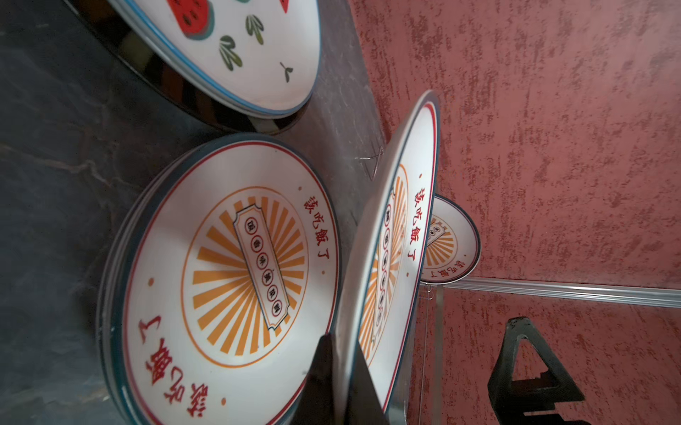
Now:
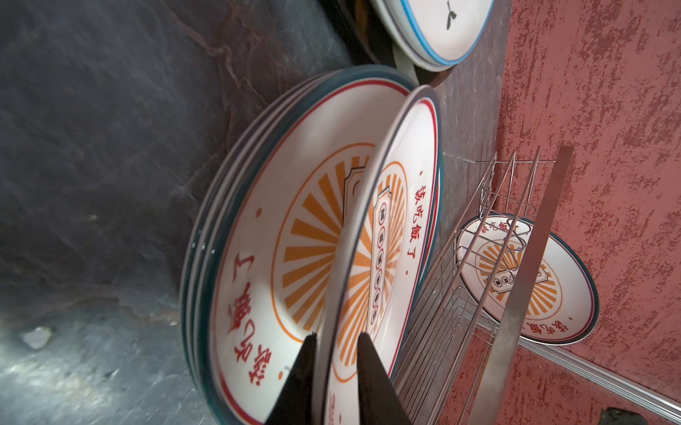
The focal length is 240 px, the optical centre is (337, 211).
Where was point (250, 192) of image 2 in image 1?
[138, 268]
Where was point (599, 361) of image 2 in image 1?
[514, 276]
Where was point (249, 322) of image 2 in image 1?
[174, 369]
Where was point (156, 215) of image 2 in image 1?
[61, 314]
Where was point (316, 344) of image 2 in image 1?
on the gripper
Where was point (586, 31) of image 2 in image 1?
[413, 40]
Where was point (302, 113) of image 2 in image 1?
[166, 196]
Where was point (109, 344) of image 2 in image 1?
out of view
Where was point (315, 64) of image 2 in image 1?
[179, 143]
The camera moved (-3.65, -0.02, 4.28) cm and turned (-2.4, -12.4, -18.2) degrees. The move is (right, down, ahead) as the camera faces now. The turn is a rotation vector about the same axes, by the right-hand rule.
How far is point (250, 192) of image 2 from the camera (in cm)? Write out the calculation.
Match in image 1: (138, 268)
Lens distortion: small
Corrected for the turn = (138, 268) rotated by (2.4, 12.4, 18.2) degrees = (208, 202)
Disparity in x = 208 - 250 = -42 px
Pixels from centre = 208 - 337 = -129 px
Depth = (focal length · move right - pixels from centre · move ahead) / disparity = (240 · (-3.65) - (-129) · 4.28) / (-42) = (-876 - (-552.12)) / (-42) = -323.88 / (-42) = 7.7 cm
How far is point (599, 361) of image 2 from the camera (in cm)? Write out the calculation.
Match in image 1: (514, 276)
Lens distortion: small, but non-square pixels can throw off triangulation
Estimated depth ≈ 64.0 cm
